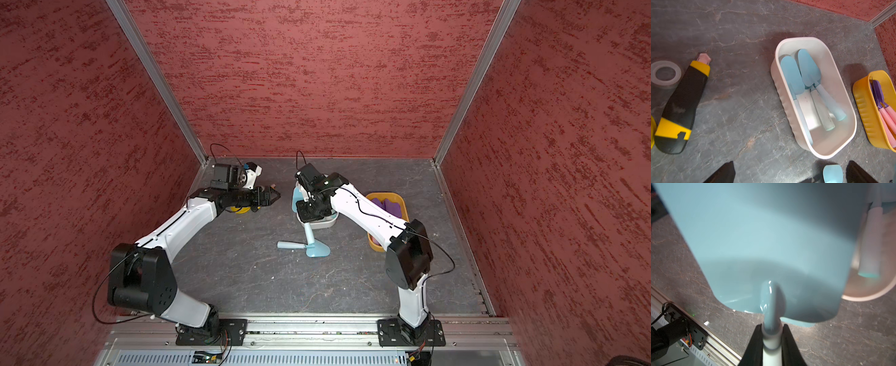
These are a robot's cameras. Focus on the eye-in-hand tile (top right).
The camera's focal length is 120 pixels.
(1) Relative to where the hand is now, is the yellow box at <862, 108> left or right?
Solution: Right
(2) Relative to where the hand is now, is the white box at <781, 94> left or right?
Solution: Left
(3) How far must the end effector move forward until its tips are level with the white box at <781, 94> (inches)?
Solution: Approximately 7.0 inches
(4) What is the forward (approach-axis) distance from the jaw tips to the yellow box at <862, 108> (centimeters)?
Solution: Approximately 27.8 centimeters
